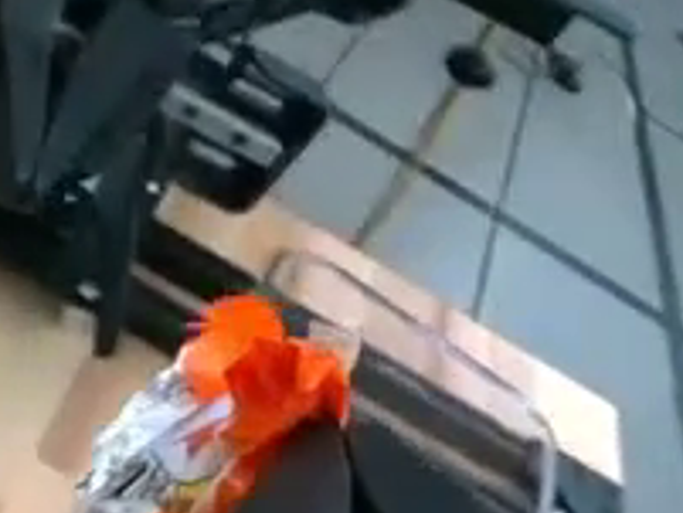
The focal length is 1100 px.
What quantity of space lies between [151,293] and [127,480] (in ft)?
1.485

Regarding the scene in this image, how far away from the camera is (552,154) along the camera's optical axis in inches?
122.72

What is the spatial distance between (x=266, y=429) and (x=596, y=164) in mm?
3223

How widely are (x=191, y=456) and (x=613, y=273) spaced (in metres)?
2.786

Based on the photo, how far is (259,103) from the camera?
0.381 meters

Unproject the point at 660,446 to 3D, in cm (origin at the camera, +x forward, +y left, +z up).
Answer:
(237.5, -66.8, -40.3)

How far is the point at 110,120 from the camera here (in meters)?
0.334

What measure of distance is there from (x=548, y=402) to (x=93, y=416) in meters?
0.307

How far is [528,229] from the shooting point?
272.3cm

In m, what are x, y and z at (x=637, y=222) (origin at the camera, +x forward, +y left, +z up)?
(3.093, -0.802, 0.092)

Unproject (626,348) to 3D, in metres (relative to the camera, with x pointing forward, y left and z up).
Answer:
(2.595, -0.652, -0.213)

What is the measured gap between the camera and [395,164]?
2.625 m

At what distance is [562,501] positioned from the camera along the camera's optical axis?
0.623 m

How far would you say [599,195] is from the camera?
10.165ft

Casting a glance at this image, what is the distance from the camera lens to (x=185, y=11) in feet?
1.093

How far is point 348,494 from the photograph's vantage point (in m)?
0.087
